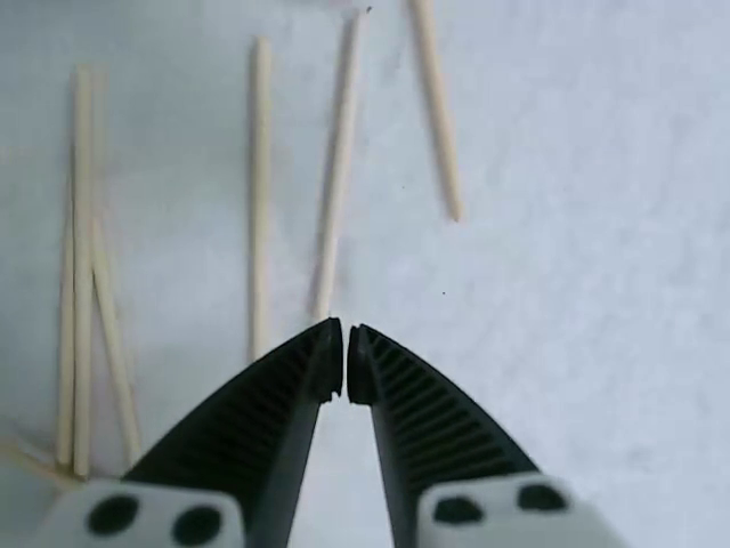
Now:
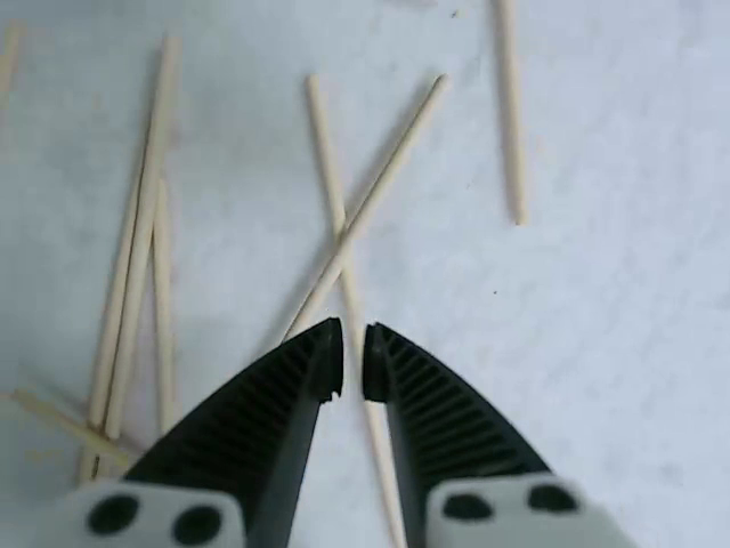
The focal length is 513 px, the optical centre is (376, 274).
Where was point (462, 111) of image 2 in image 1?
[387, 110]
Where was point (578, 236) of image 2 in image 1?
[522, 225]
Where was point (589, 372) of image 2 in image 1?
[550, 360]
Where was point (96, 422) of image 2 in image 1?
[64, 460]
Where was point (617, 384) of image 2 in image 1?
[580, 369]
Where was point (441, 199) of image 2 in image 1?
[378, 202]
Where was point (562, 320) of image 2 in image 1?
[516, 310]
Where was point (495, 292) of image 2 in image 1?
[444, 290]
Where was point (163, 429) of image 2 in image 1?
[130, 460]
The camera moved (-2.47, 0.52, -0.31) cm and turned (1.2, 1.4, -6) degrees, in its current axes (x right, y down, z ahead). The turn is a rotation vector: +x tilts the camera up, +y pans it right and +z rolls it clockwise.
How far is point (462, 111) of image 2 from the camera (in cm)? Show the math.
Match in image 1: (387, 110)
Lens distortion: small
Without the rotation = (387, 110) rotated by (-1.2, -1.4, 6) degrees = (391, 123)
Disparity in x = 391 - 462 = -71 px
Pixels from centre = 391 - 376 = 15 px
Depth = (focal length · move right - pixels from centre · move ahead) / disparity = (513 · (-2.47) - 15 · (-0.31)) / (-71) = (-1267.11 - (-4.65)) / (-71) = -1262.46 / (-71) = 17.8 cm
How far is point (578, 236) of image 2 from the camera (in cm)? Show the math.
Match in image 1: (522, 225)
Lens distortion: small
Without the rotation = (522, 225) rotated by (-1.2, -1.4, 6) degrees = (512, 251)
Disparity in x = 512 - 578 = -66 px
Pixels from centre = 512 - 376 = 136 px
Depth = (focal length · move right - pixels from centre · move ahead) / disparity = (513 · (-2.47) - 136 · (-0.31)) / (-66) = (-1267.11 - (-42.16)) / (-66) = -1224.95 / (-66) = 18.6 cm
